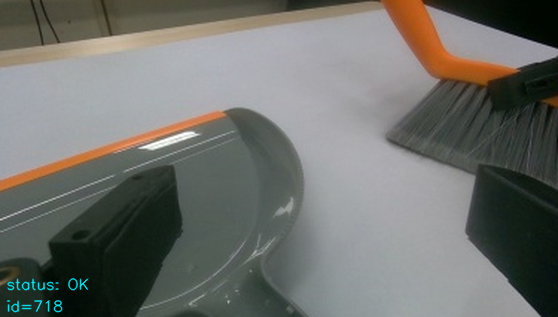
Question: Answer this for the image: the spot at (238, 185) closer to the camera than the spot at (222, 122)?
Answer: Yes.

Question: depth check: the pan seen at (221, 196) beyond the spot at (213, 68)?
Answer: No.

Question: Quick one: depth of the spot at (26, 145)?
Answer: Roughly 0.221 m.

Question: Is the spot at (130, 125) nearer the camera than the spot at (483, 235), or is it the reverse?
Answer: The spot at (483, 235).

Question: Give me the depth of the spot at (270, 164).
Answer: Roughly 0.220 m.

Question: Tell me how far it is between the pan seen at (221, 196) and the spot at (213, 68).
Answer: Roughly 0.176 m.

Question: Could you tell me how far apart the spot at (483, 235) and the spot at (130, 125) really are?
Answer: Roughly 0.238 m.

